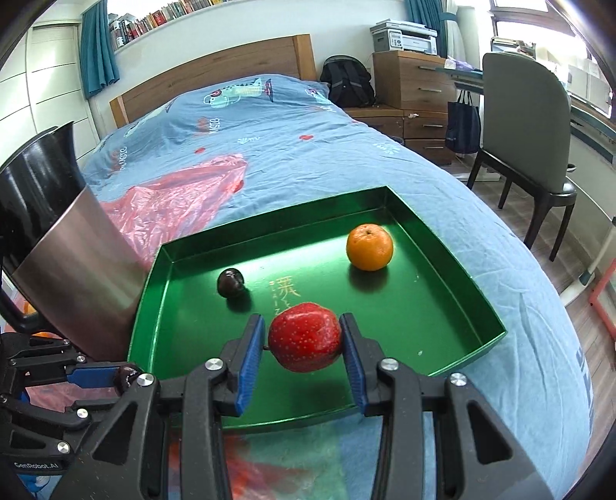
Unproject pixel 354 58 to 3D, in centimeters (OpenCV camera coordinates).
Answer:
(38.3, -142.5, 120.4)

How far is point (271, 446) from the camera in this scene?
0.123 meters

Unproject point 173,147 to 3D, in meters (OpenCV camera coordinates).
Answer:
(-0.563, -0.492, 0.853)

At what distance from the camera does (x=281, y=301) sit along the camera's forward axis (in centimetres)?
21.4

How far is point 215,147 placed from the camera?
66.9 cm

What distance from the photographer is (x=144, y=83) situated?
108.9 centimetres

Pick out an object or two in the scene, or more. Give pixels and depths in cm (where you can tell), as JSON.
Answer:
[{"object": "blue bedspread", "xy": [270, 127], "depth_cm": 76.4}, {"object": "red speckled fruit", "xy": [304, 337], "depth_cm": 9.6}, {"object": "grey chair", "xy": [527, 127]}, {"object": "orange mandarin", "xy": [370, 247], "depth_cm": 20.0}, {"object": "dark plum", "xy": [231, 283], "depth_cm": 21.1}]

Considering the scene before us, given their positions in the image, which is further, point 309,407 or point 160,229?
point 160,229

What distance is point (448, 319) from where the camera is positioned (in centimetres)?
16.8

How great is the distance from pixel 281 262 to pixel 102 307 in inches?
7.60

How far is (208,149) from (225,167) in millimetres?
291

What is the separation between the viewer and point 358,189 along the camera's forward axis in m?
0.329

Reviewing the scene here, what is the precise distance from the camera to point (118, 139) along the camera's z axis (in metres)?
0.937

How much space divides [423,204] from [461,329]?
181 millimetres

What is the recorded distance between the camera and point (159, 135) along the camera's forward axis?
2.873ft

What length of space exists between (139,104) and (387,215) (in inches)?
76.51

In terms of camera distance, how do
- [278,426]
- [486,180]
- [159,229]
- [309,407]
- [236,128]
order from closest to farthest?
1. [278,426]
2. [309,407]
3. [159,229]
4. [236,128]
5. [486,180]

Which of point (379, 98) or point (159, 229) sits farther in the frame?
point (379, 98)
